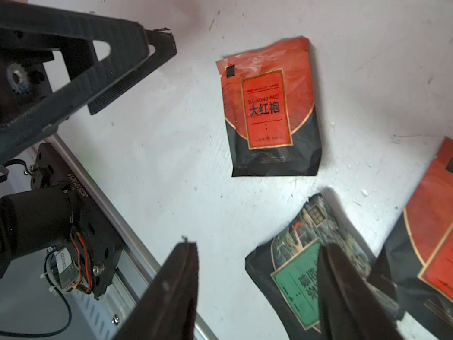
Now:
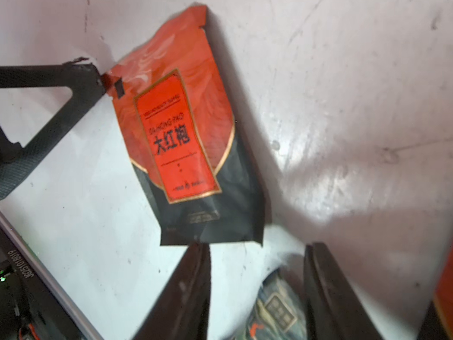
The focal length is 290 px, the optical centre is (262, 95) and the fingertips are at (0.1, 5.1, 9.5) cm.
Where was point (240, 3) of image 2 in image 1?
[330, 44]
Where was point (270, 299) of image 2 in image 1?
[312, 207]
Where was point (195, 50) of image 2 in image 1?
[298, 61]
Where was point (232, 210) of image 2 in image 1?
[296, 157]
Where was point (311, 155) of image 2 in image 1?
[353, 133]
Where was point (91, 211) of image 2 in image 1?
[169, 150]
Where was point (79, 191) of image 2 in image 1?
[164, 134]
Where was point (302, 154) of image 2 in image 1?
[347, 132]
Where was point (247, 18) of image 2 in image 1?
[332, 53]
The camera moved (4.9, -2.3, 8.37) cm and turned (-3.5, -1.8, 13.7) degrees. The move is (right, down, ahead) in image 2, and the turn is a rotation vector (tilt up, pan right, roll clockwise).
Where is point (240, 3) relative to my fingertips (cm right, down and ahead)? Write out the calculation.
Match in image 1: (330, 44)
Lens distortion: small
Corrected for the turn = (330, 44) rotated by (3.5, 1.8, -13.7) degrees = (324, 9)
Shift in x = 324 − 240 = 84 px
Pixels from centre = 324 − 262 = 62 px
Depth = (focal length × move right − pixels from centre × move ahead) / shift = (290 × 4.9 − 62 × 8.37) / 84 = (1421 − 518.94) / 84 = 902.06 / 84 = 10.7 cm
Right of the camera ≈ -0.8 cm
Down from the camera ≈ -3.1 cm
Offset = (right, down, depth) − fingertips = (-0.8, -3.1, 10.7) − (0.1, 5.1, 9.5) = (-0.9, -8.2, 1.2) cm
Would closing now pinch that exact spot? no
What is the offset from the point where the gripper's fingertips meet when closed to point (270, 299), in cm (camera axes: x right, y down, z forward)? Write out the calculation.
Match in image 1: (312, 207)
Lens distortion: small
Corrected for the turn = (312, 207) rotated by (3.5, 1.8, -13.7) degrees = (343, 172)
Shift in y = 172 − 299 = -127 px
Pixels from centre = 172 − 95 = 77 px
Depth = (focal length × move down − pixels from centre × move ahead) / shift = (290 × (-2.3) − 77 × 8.37) / (-127) = (-667 − 644.49) / (-127) = -1311.49 / (-127) = 10.3 cm
Right of the camera ≈ 0.3 cm
Down from the camera ≈ 6.8 cm
Offset = (right, down, depth) − fingertips = (0.3, 6.8, 10.3) − (0.1, 5.1, 9.5) = (0.2, 1.7, 0.8) cm
Would closing now pinch that exact spot? no
